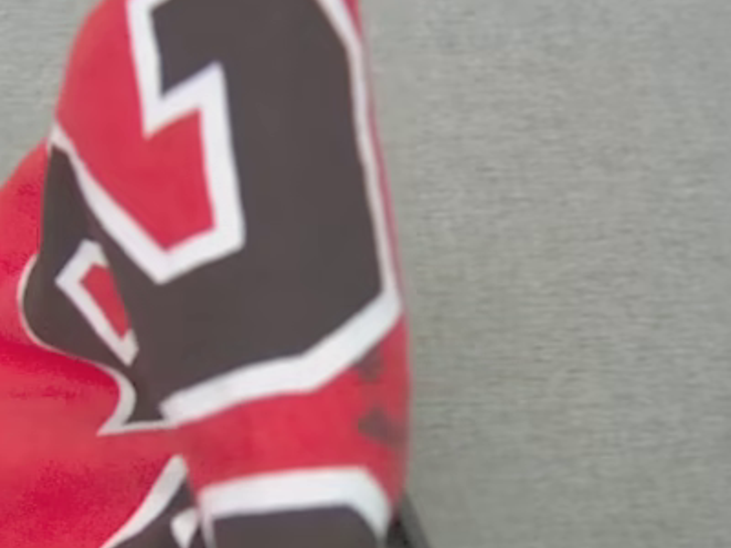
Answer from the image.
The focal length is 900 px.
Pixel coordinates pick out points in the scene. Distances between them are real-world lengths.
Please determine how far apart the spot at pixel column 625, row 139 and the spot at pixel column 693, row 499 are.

around 11.5 cm

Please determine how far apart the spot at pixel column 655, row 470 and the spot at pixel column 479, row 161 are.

around 10.1 cm

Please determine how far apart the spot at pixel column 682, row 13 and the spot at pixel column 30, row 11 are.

around 21.6 cm

